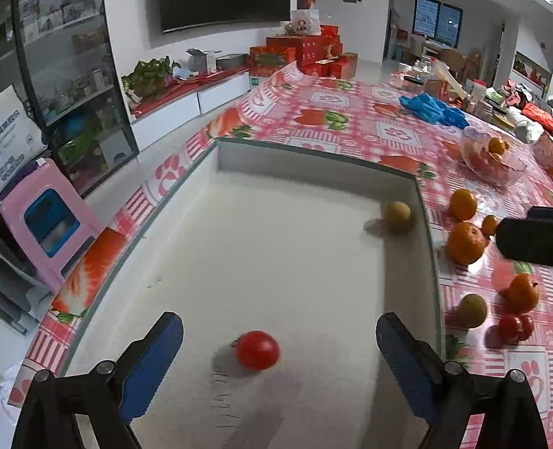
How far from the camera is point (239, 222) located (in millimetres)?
219

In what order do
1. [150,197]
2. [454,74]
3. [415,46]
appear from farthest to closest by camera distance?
1. [415,46]
2. [454,74]
3. [150,197]

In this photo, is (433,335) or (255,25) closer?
(433,335)

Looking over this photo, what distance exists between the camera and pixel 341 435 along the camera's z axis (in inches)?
4.05

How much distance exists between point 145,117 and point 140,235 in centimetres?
140.6

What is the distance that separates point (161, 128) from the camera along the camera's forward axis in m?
1.38

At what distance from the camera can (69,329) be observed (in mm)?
126

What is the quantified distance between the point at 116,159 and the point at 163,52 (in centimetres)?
85.6

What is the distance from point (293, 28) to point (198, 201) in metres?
2.85

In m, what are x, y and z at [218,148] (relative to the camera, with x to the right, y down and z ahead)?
(-0.062, -0.083, 0.262)

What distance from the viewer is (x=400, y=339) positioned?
0.266 ft

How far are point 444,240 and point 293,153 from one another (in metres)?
0.17

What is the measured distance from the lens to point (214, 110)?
67.77 inches

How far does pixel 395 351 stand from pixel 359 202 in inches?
6.81

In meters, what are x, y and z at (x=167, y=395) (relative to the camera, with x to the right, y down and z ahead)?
(-0.066, 0.101, 0.116)

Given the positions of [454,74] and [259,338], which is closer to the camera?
[259,338]

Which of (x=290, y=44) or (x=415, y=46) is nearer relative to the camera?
(x=290, y=44)

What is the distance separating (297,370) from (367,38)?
4.97m

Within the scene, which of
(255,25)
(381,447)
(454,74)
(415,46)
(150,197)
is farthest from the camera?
(415,46)

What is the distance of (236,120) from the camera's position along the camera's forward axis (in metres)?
0.34

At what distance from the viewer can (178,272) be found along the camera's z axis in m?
0.18

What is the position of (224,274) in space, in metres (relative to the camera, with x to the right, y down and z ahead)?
(-0.038, 0.036, 0.181)

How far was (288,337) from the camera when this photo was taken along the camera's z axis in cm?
14.8
